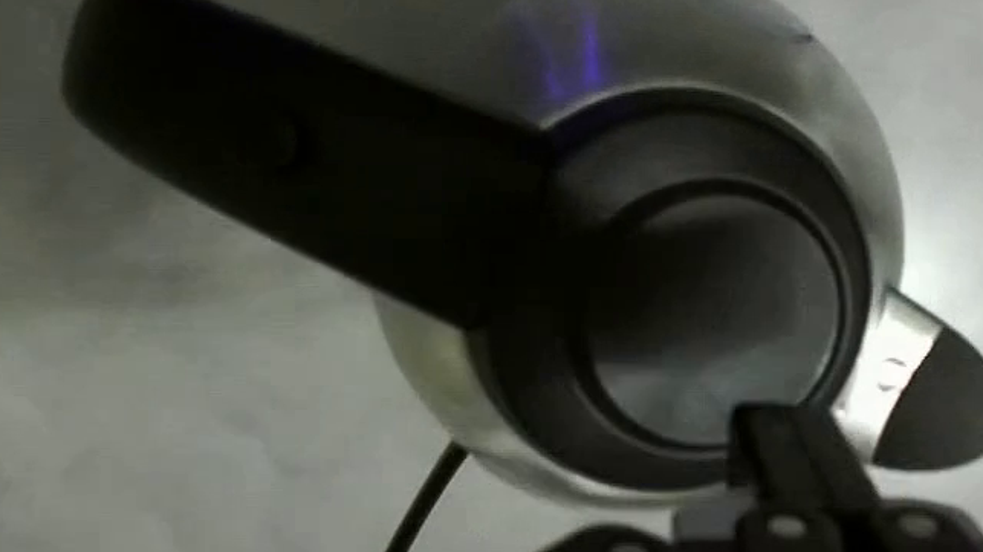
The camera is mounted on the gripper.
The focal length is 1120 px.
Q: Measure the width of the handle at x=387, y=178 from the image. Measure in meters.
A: 0.036
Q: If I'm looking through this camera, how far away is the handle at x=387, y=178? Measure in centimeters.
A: 20.7
